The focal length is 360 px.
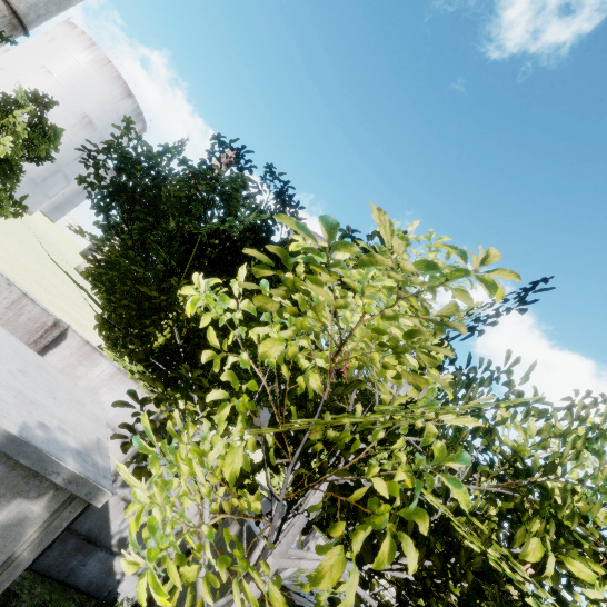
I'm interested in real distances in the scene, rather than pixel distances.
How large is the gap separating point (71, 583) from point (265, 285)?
8.49m

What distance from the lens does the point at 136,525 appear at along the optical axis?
8.46 feet

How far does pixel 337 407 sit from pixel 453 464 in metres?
1.15

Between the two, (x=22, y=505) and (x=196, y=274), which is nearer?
(x=196, y=274)

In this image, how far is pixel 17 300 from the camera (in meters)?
5.74

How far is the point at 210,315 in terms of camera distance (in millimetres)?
2203

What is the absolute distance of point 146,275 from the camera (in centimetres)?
815

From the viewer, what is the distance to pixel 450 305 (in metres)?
1.45

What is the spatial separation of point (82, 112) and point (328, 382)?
92657mm

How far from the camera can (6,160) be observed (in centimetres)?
1179

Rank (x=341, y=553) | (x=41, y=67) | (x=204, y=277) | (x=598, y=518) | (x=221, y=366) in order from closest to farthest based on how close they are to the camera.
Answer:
1. (x=341, y=553)
2. (x=598, y=518)
3. (x=221, y=366)
4. (x=204, y=277)
5. (x=41, y=67)

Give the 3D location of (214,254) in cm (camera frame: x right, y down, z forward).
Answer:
(-220, -122, 855)

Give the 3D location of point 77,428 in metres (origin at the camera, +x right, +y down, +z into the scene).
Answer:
(-2.60, 1.43, 4.00)

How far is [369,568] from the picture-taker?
4010 mm

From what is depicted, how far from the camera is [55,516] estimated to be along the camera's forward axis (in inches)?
132

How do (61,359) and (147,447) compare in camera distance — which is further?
(61,359)

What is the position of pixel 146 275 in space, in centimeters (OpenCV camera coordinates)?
(-371, -68, 815)

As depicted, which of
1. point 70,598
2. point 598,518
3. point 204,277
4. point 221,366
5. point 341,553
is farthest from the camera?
point 70,598

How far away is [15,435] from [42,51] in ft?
316

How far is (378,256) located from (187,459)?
1917mm

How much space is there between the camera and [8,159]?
38.9ft

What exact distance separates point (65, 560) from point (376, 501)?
808 centimetres

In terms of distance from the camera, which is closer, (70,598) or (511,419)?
(511,419)
